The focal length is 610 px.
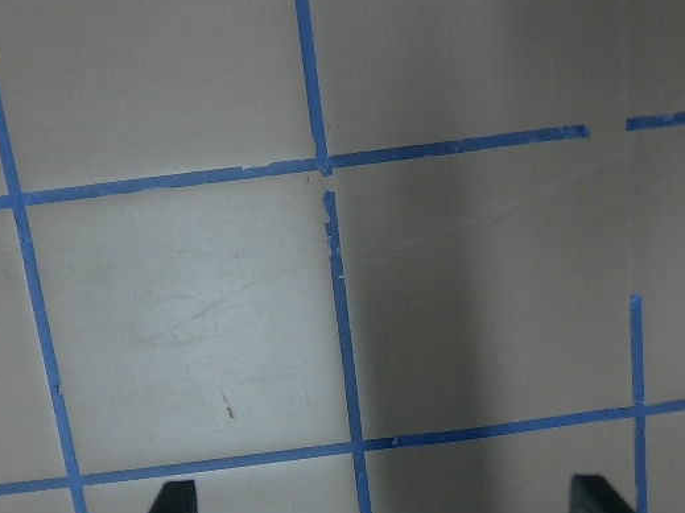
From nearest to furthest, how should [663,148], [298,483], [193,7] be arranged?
[193,7] → [663,148] → [298,483]

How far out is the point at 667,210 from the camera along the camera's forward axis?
49.3cm

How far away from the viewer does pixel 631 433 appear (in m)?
0.523

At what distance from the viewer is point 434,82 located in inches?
18.47

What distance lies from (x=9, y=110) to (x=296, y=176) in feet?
0.723

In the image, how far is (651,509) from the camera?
1.757 ft

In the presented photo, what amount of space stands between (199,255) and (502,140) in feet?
0.828

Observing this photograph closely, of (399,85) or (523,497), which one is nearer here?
(399,85)

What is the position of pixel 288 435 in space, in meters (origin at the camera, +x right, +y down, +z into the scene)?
(-0.046, 0.151, 0.511)

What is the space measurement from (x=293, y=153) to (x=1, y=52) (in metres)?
0.227

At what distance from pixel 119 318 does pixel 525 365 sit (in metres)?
0.335

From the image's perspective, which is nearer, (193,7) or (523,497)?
(193,7)

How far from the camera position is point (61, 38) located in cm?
45.2

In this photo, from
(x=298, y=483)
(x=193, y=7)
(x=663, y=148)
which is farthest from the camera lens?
(x=298, y=483)

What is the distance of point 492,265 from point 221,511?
1.017ft

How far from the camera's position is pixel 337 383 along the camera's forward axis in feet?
1.657

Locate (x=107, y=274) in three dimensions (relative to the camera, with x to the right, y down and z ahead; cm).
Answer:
(-18.6, 1.5, 48.2)

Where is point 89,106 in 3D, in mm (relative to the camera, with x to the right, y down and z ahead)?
(-191, -113, 461)

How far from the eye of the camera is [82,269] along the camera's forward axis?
481 mm

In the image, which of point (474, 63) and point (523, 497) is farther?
point (523, 497)

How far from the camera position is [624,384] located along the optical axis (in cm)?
51.5

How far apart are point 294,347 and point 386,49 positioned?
0.798 ft

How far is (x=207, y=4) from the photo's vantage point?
1.487 feet
